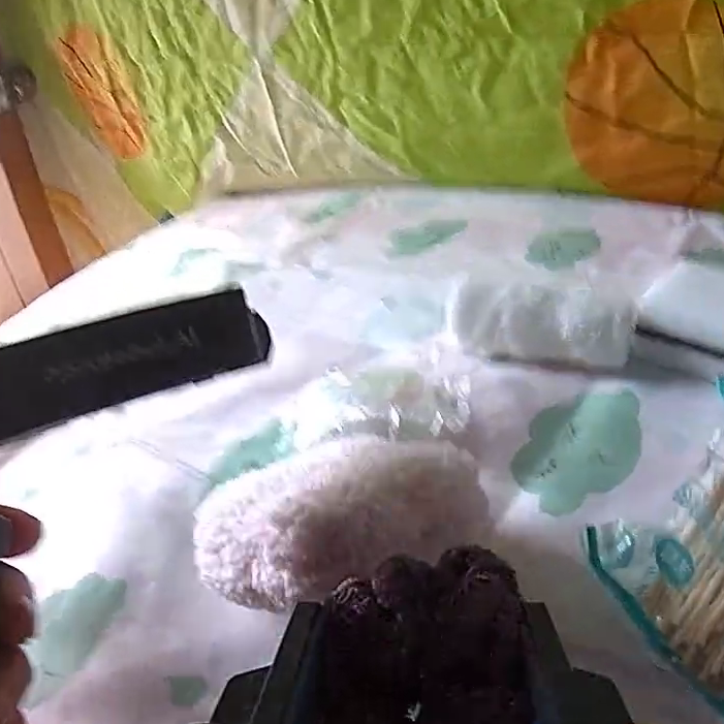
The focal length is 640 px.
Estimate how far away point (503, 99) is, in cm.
36.9
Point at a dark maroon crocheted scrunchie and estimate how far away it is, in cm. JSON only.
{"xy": [425, 707], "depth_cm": 10.5}
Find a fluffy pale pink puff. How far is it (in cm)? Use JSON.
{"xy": [342, 522], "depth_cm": 16.0}
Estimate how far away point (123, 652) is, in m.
0.183
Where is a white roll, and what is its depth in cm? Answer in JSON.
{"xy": [543, 325], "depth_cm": 25.5}
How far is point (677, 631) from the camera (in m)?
0.148
